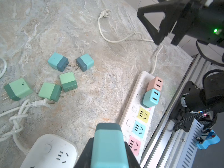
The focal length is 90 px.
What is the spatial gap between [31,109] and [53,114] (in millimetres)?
56

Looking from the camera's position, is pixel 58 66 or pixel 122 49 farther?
pixel 122 49

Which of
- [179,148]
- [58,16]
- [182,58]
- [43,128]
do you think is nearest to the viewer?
[43,128]

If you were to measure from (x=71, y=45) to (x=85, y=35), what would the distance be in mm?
76

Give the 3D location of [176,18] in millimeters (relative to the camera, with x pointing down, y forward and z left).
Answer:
(-102, 171, -108)

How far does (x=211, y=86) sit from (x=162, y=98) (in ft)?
0.417

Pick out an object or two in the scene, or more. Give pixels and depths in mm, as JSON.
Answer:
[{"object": "yellow socket", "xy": [143, 114], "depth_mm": 283}, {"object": "blue socket", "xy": [138, 129], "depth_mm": 261}, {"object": "teal plug", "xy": [108, 145], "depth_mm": 62}, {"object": "pink socket", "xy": [134, 144], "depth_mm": 243}, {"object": "teal adapter", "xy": [151, 98], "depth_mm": 257}, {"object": "pink adapter", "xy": [155, 84], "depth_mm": 280}]

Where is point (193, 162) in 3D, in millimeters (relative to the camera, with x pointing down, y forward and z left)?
(225, 293, -249)

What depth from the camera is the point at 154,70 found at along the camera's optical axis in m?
0.408

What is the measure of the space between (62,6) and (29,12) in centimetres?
13.5

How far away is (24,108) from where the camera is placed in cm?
22.4

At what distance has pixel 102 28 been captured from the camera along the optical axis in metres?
0.425

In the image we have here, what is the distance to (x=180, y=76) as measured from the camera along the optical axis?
43.4 centimetres

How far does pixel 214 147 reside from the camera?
32.9cm

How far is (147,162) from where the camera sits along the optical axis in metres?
0.262

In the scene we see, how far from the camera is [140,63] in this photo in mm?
402

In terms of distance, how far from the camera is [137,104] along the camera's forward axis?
0.291 metres

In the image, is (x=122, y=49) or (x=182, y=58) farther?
(x=182, y=58)
